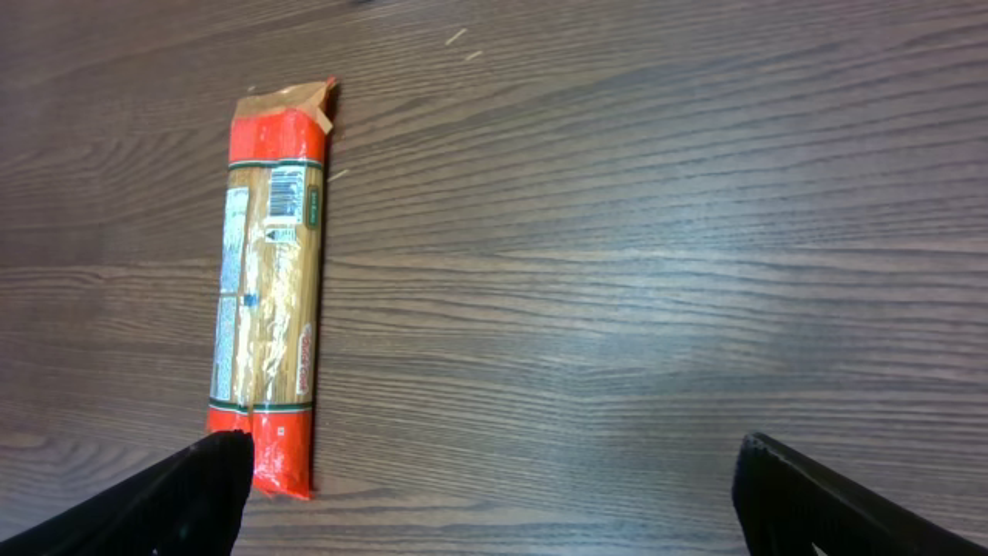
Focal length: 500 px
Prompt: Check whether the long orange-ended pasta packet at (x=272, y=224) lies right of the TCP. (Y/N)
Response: N

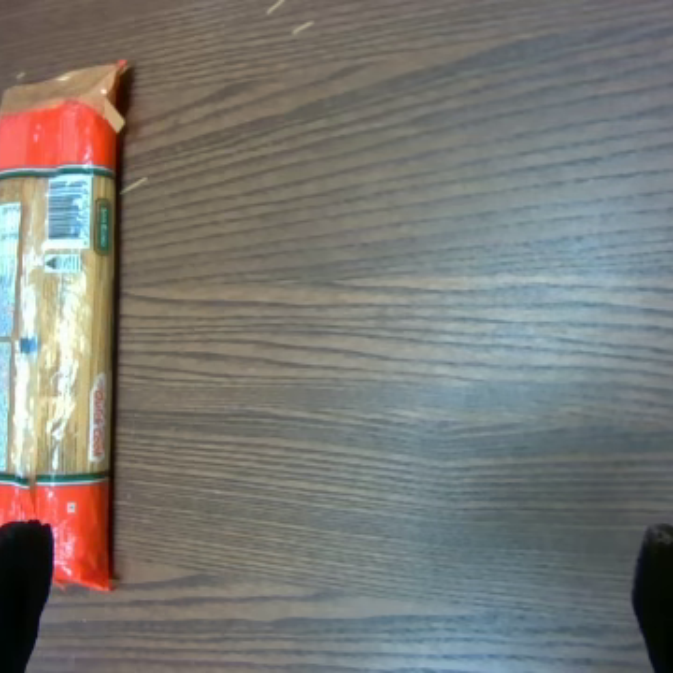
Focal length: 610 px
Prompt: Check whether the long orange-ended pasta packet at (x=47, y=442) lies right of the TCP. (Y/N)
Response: N

